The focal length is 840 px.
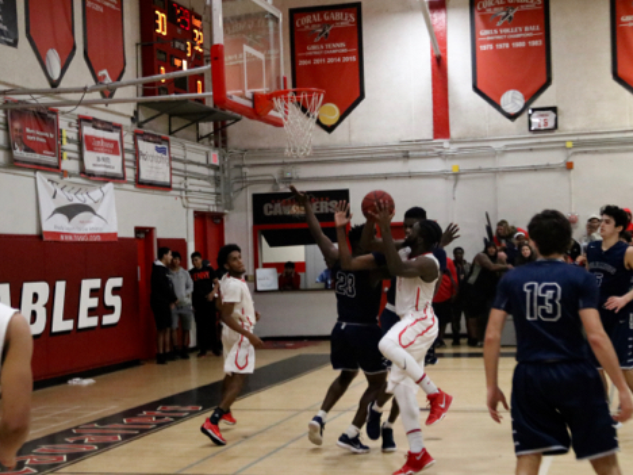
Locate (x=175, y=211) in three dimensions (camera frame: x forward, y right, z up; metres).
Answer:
(16.41, -2.79, 0.51)

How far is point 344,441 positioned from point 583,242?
36.3 ft

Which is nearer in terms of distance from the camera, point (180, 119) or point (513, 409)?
point (513, 409)

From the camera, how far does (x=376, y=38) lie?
1831cm

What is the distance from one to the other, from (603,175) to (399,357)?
12.3 meters

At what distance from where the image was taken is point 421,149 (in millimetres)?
17950

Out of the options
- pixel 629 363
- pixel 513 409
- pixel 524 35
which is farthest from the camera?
pixel 524 35

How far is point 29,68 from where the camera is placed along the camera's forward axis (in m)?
12.1

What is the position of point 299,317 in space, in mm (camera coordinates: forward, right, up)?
(18469, -375, -1766)

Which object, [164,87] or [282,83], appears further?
[164,87]

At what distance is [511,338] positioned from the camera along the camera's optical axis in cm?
1611

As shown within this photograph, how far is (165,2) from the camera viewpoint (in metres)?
15.6

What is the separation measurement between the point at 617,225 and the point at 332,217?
11475mm

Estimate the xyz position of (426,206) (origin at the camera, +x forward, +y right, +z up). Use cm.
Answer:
(1782, 234, 66)

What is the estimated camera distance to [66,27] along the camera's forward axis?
42.8ft

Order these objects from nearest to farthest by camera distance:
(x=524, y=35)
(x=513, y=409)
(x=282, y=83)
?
(x=513, y=409) < (x=282, y=83) < (x=524, y=35)

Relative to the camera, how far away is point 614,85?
17.1 meters

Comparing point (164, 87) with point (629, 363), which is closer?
point (629, 363)

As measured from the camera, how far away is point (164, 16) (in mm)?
15522

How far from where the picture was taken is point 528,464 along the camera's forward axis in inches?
154

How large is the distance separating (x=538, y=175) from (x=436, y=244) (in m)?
11.5

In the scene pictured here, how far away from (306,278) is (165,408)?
9276 millimetres

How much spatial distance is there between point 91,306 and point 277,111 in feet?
14.9
